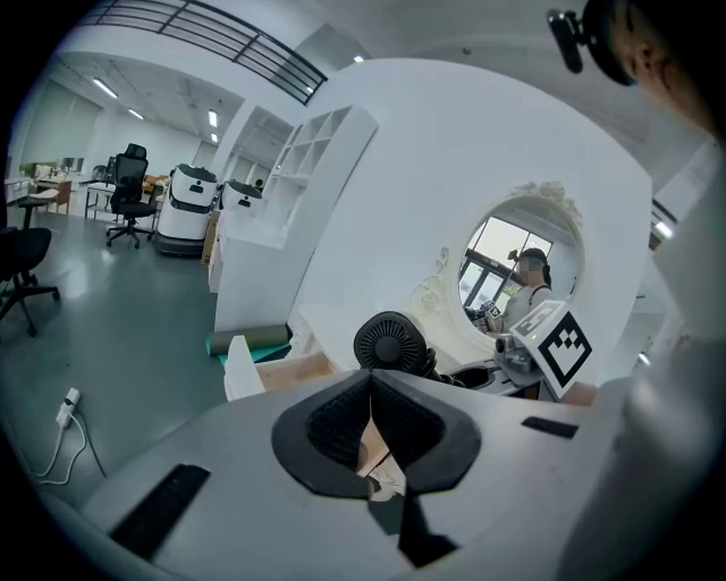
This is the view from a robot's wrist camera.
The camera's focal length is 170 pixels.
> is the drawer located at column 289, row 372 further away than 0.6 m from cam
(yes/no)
no
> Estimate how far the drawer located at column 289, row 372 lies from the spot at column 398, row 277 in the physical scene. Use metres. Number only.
0.600
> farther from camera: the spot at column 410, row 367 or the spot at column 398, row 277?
spot at column 398, row 277
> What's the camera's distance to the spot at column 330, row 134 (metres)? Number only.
0.966
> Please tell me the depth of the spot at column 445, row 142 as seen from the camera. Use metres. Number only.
0.683
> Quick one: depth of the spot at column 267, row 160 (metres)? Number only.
4.459
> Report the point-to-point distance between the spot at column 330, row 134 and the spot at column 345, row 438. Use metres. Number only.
1.506
